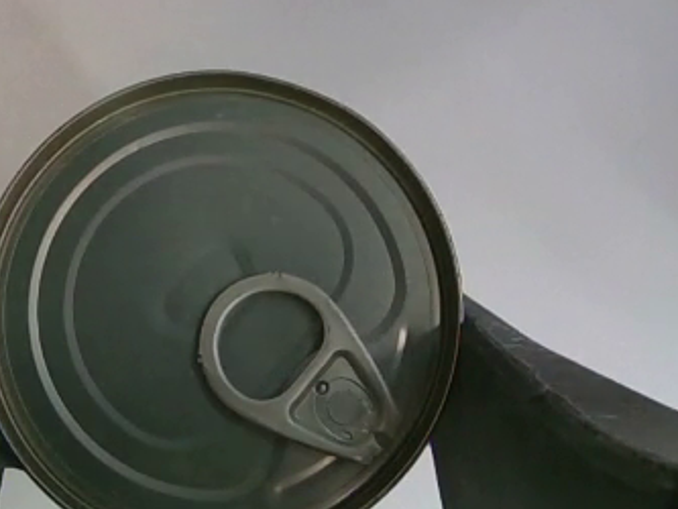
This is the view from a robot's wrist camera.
Q1. From the camera's viewpoint, is the point at (334, 426) closer in than the point at (630, 261)?
A1. yes

Q2. distance camera the point at (475, 1)
A2. 43.7 centimeters

Q3. Depth-wise, the point at (516, 428) or the point at (318, 119): which comes first?
A3. the point at (516, 428)

Q4. Would you say the point at (277, 210) sits under 9 centimeters away from the camera?
A4. no

Q5. From the viewpoint of this shot, is the point at (72, 459) under 24 centimeters away?
A5. yes

Q6. What distance separates the point at (334, 426) from the point at (277, 210)?
A6. 3.3 centimeters

Q7. dist the point at (475, 1) to the point at (516, 428)?
A7. 37.5 centimeters

Q8. Distance from the point at (72, 459) to the point at (318, 119)?
A8. 6.3 centimeters

